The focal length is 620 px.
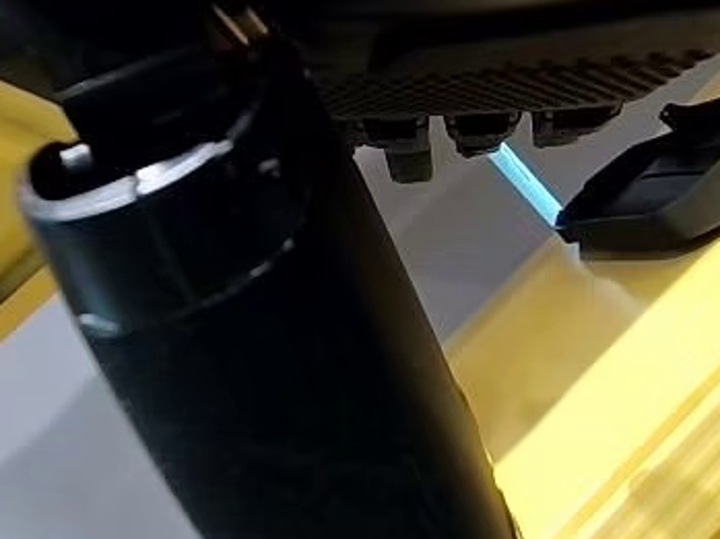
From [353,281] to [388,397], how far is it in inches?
0.52

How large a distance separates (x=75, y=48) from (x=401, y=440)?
5.0 cm

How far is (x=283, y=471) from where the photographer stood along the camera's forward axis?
0.066 metres

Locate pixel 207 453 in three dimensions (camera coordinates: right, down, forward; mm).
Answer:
(-15, 19, 65)

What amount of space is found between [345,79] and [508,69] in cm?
1.7

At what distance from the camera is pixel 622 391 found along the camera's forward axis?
1.004ft

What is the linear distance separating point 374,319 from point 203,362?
0.67 inches

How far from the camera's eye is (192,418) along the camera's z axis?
6.3 cm

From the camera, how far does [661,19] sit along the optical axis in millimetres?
60

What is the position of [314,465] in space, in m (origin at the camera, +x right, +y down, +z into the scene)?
(-0.005, 0.020, 0.066)

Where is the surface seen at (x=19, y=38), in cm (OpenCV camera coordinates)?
(-3.1, -2.1, 6.1)

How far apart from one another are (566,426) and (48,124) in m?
0.404

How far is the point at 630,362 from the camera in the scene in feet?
1.059

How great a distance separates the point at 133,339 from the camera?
2.42 inches

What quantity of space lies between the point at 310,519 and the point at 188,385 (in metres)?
0.021

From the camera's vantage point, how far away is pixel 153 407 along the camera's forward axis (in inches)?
2.54

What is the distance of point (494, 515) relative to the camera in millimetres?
80

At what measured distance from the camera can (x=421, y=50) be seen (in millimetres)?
60
